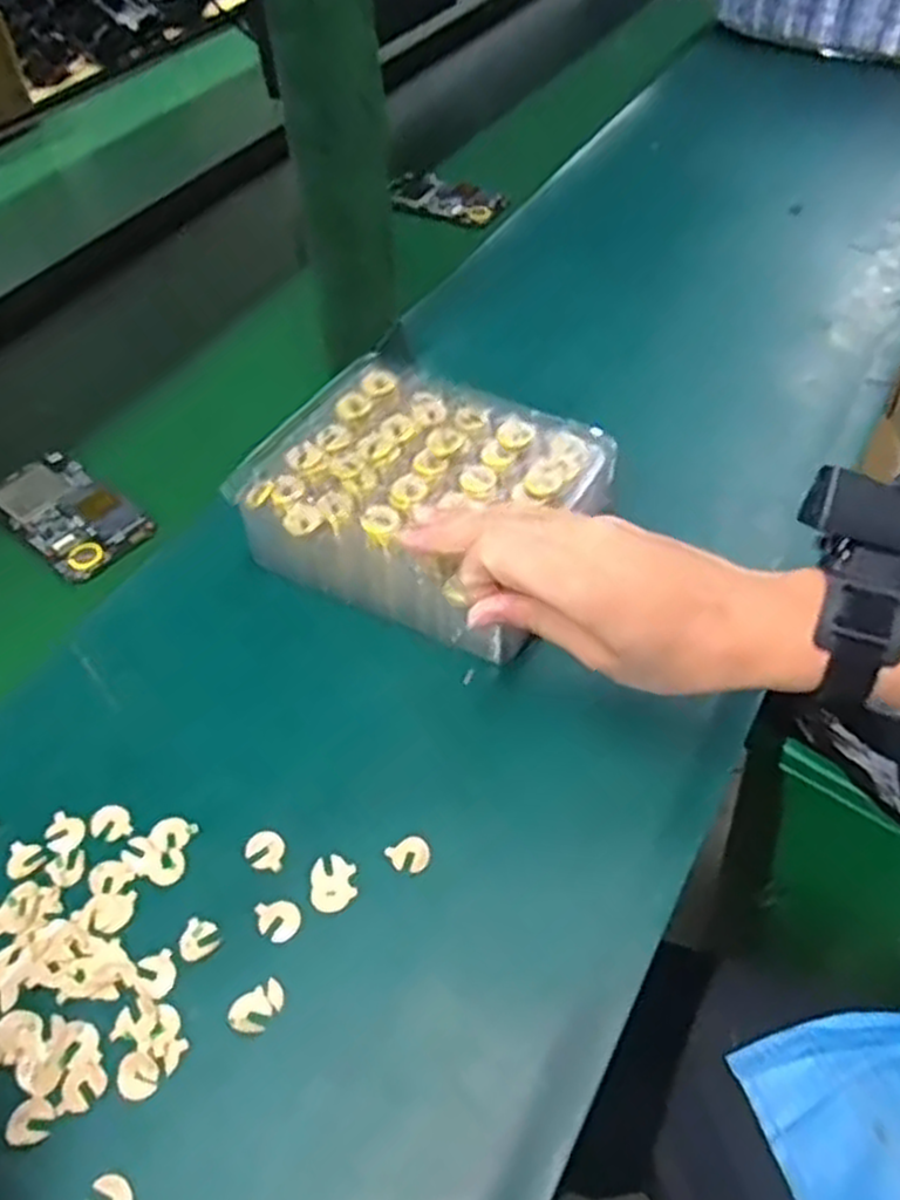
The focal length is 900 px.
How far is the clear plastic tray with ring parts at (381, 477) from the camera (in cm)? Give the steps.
Endpoints: (224, 494), (616, 447)
Physical span ≈ 23.2 cm
Span in pixels = √((616 − 224)² + (494 − 447)²) = 395 px
Depth = focal length × physical span ÷ span in pixels = 900 × 23.2 ÷ 395 = 52.9 cm
